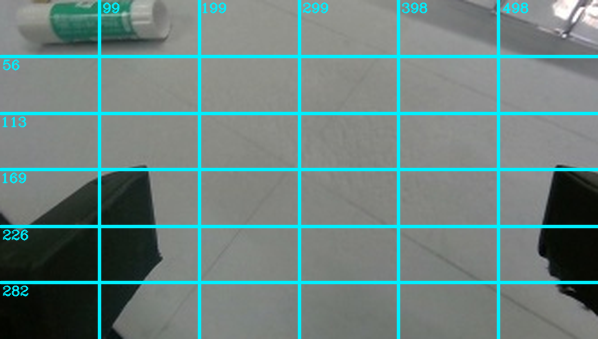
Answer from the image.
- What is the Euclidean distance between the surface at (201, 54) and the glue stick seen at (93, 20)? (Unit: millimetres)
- 71mm
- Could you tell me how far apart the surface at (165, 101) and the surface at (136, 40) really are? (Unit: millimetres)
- 63mm
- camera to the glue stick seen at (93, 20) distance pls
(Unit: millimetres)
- 248mm
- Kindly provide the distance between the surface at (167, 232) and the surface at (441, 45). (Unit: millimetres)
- 186mm
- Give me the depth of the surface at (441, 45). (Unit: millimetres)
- 228mm
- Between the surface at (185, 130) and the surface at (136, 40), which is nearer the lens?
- the surface at (185, 130)
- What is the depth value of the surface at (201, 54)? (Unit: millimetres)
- 251mm
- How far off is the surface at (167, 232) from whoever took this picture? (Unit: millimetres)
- 197mm
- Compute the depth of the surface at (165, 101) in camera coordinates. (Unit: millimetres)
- 237mm
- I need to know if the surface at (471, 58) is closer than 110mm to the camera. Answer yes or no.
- no
